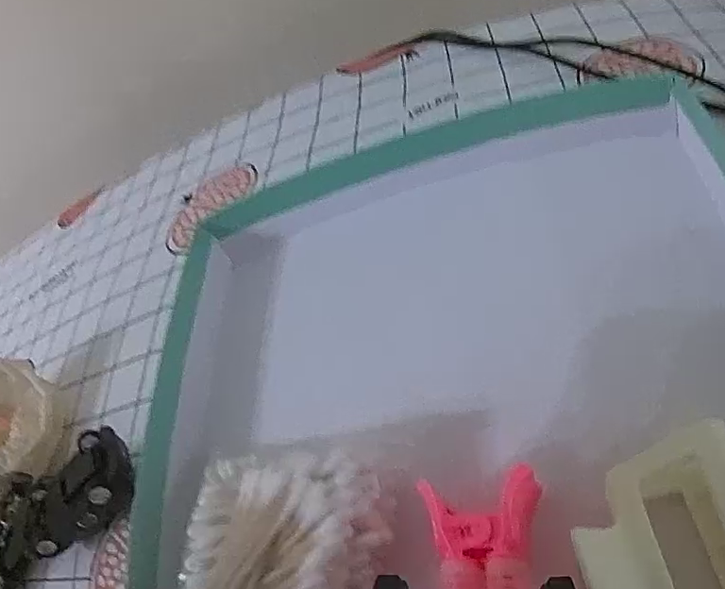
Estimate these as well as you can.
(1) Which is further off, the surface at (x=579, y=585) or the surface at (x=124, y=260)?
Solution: the surface at (x=124, y=260)
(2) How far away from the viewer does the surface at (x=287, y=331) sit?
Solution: around 0.245 m
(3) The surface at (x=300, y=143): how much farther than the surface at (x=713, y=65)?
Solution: around 0.102 m
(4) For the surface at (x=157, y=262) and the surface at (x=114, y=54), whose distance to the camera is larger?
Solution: the surface at (x=114, y=54)
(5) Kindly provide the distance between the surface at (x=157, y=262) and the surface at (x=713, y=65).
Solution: around 0.332 m
